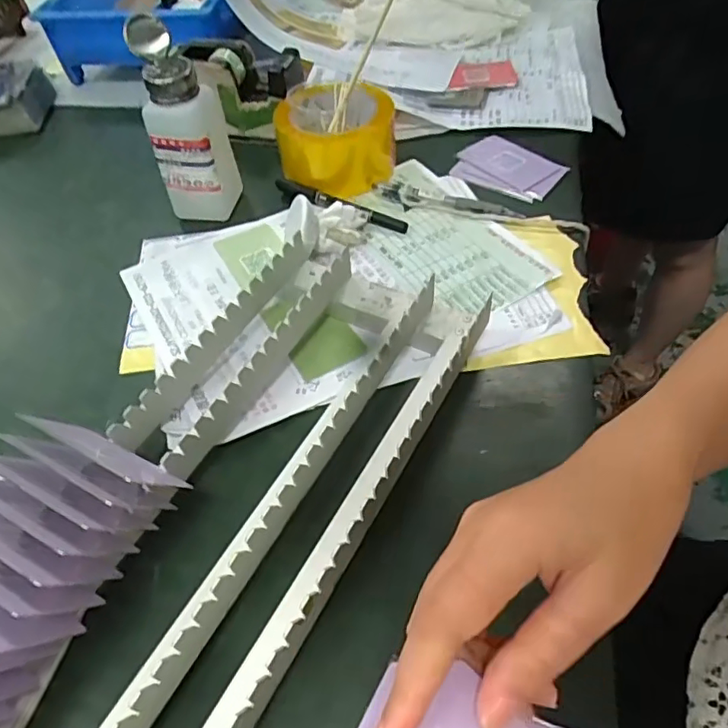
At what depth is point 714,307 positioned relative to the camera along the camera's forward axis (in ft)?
4.48

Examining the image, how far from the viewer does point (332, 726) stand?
0.910 feet

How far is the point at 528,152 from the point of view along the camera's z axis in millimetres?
550

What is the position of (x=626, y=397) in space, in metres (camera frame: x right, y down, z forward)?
(0.541, 0.071, 1.184)

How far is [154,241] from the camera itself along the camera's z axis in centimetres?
50.5

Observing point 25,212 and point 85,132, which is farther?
point 85,132

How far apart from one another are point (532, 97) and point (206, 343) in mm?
430

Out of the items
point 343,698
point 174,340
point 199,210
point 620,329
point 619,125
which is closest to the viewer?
point 343,698

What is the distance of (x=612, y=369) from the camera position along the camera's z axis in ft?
3.85

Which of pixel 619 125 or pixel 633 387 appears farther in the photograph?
pixel 633 387

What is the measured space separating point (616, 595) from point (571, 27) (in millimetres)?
673

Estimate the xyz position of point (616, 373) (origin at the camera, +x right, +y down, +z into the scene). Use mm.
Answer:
(517, 20, 1178)

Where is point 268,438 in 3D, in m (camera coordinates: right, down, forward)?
(-0.062, 0.049, 0.372)

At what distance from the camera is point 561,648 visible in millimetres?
196

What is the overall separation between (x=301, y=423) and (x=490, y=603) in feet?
0.69

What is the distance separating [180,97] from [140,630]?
0.38 metres

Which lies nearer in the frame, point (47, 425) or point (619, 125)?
point (47, 425)

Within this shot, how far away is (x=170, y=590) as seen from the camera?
0.32 metres

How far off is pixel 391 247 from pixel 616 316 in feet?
3.45

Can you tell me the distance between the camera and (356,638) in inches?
11.60

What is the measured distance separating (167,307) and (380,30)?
1.487 feet

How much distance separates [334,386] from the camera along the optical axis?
397mm

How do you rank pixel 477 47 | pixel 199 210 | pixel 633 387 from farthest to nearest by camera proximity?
1. pixel 633 387
2. pixel 477 47
3. pixel 199 210
